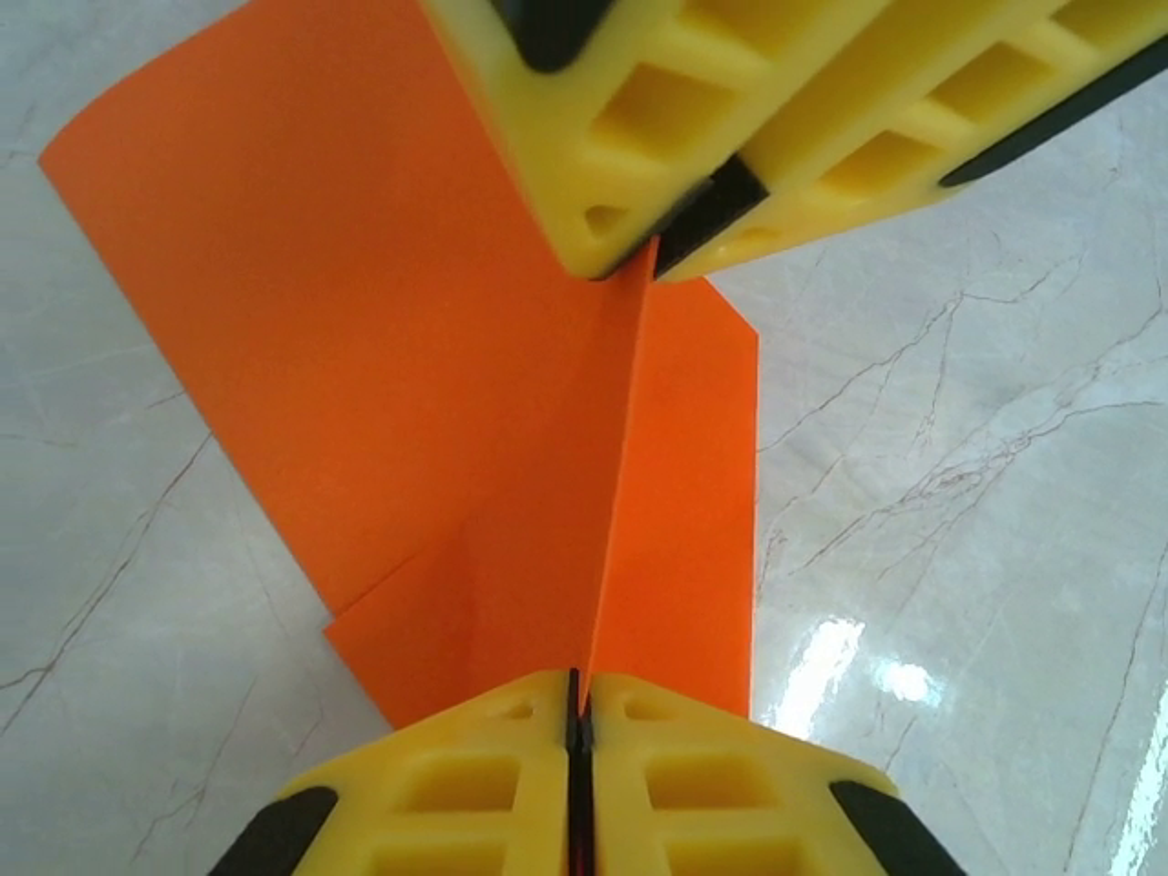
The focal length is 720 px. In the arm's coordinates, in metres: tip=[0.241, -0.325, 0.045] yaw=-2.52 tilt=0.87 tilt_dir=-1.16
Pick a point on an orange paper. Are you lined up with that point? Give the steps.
Orange paper: at (457, 420)
Spot straight below the gripper: (538, 717)
Offset right in the picture ≈ -0.016 m
Offset up in the picture ≈ 0.050 m
Picture right, in the arm's axes = (cos(yaw), sin(yaw)) = (cos(-2.52), sin(-2.52)) = (-0.813, -0.582)
Picture up, in the arm's axes = (-sin(yaw), cos(yaw)) = (0.582, -0.813)
Move = offset right · picture right + offset up · picture up = -0.016 · (-0.813, -0.582) + 0.050 · (0.582, -0.813) = (0.042, -0.031) m
Target = tip + move = (0.241, -0.325) + (0.042, -0.031) = (0.283, -0.356) m
Distance to move = √(0.042² + (-0.031)²) = 0.052 m
Lined up (within 0.02 m)? 0.052 ≥ 0.02, so no
